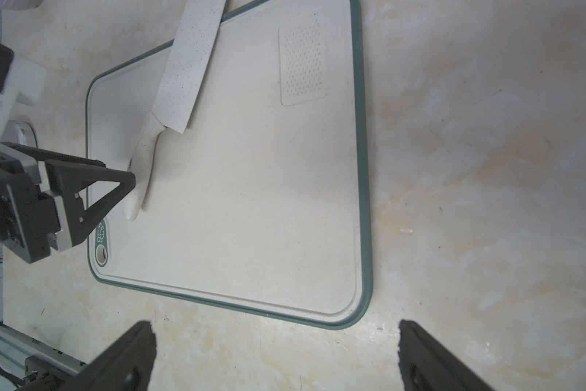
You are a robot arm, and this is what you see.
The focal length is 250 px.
- How far the fingers are from the knife?
[A] 45.9 cm [B] 11.6 cm [C] 18.3 cm [D] 29.0 cm
- D
